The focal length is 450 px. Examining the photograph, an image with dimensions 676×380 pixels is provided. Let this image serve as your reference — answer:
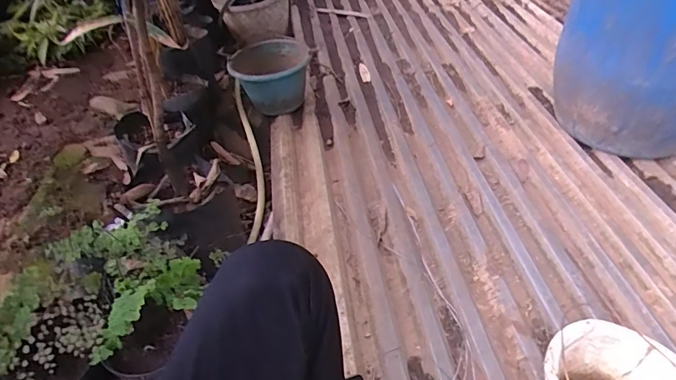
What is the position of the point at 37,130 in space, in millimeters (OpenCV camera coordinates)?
(-958, -189, 1445)

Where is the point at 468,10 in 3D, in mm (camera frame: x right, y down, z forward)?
(585, -809, 2040)

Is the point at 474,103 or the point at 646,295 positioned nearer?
the point at 646,295

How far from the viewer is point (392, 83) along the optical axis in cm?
150.9

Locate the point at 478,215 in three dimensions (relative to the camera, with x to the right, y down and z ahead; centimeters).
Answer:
(33.4, 6.1, 107.9)

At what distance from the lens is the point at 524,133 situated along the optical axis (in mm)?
1315

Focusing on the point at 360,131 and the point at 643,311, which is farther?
the point at 360,131

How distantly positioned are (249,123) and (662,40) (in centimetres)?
106.5

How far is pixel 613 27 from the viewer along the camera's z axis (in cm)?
107.4

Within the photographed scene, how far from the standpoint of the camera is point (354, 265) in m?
0.977

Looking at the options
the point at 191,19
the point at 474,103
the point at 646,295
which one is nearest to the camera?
the point at 646,295

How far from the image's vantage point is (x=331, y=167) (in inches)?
47.69

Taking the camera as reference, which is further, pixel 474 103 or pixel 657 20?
pixel 474 103

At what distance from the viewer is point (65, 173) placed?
3.996 ft

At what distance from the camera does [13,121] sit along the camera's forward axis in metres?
1.495

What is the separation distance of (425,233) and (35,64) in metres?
1.527

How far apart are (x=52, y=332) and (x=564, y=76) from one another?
1.317 m

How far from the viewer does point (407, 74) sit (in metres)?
1.560

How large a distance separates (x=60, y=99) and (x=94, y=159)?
0.393 meters

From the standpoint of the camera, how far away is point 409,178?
3.906 ft

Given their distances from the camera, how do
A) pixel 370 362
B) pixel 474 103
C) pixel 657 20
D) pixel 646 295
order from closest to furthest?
pixel 370 362
pixel 646 295
pixel 657 20
pixel 474 103

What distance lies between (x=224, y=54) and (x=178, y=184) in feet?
2.716

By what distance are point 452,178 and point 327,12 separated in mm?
1097
